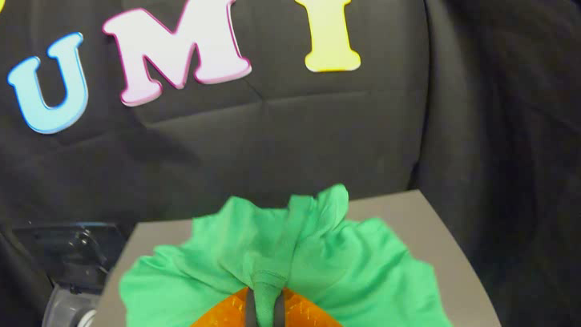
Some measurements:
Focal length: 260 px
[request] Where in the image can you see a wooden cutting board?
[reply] no wooden cutting board visible
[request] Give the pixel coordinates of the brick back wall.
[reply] not in view
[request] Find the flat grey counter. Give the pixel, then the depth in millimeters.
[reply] 429,237, 249 mm
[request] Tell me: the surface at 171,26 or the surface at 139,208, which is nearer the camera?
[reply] the surface at 171,26
